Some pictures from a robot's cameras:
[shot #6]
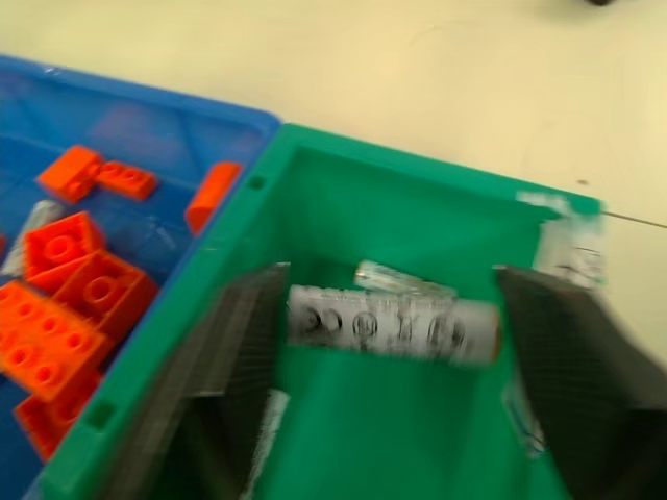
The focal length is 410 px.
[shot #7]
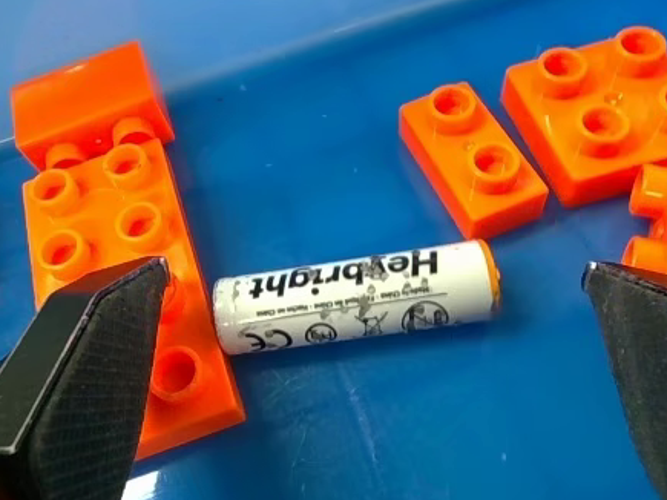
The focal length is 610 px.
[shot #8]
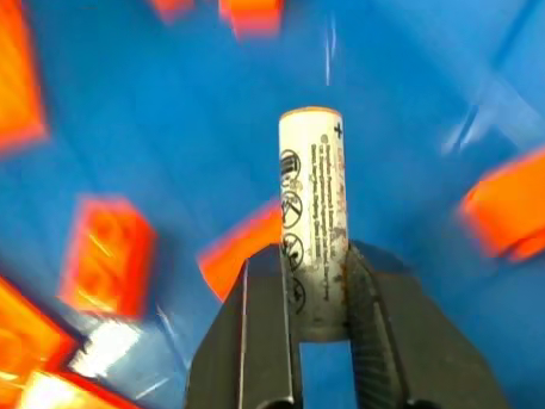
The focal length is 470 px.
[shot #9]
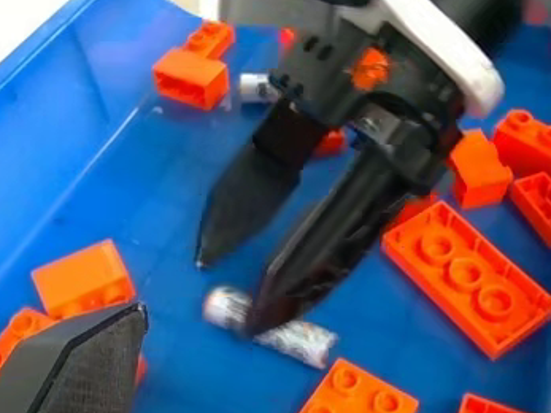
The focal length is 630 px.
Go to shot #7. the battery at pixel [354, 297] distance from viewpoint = 0.11 m.
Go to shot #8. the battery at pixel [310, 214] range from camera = 0.10 m.
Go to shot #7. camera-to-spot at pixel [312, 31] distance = 0.16 m.
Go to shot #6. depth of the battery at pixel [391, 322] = 0.10 m.
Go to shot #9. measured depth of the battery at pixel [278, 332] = 0.21 m.
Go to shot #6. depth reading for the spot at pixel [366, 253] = 0.20 m.
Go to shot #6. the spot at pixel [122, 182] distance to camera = 0.25 m.
